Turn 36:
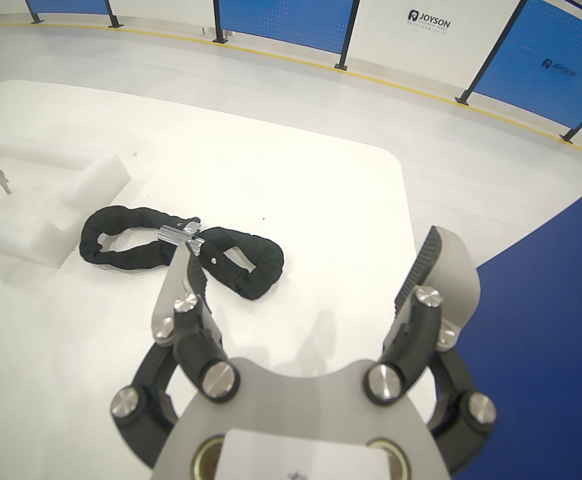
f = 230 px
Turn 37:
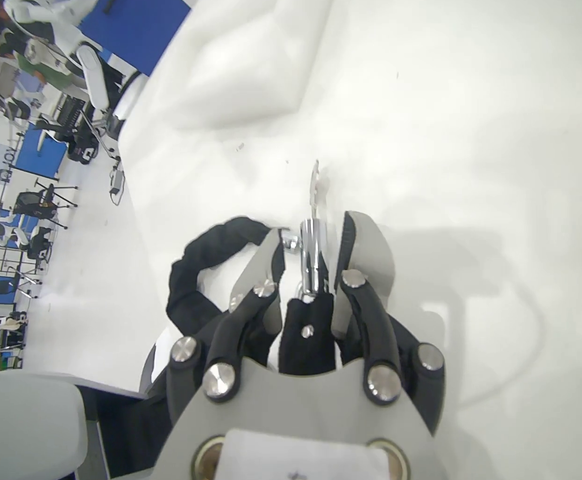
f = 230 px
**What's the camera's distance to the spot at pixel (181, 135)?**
1.1 ft

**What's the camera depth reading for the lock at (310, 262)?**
0.4 ft

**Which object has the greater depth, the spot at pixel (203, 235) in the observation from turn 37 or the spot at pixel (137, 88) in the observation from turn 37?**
The spot at pixel (137, 88) in the observation from turn 37

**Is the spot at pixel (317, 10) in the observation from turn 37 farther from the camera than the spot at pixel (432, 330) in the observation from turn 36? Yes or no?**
Yes

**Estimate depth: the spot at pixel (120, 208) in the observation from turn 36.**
0.9 ft

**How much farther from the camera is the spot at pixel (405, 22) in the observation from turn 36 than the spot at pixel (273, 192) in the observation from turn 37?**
5.6 ft

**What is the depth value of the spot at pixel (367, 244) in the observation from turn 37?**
0.3 ft

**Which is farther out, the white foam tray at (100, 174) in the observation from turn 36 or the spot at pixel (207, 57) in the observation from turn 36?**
The spot at pixel (207, 57) in the observation from turn 36

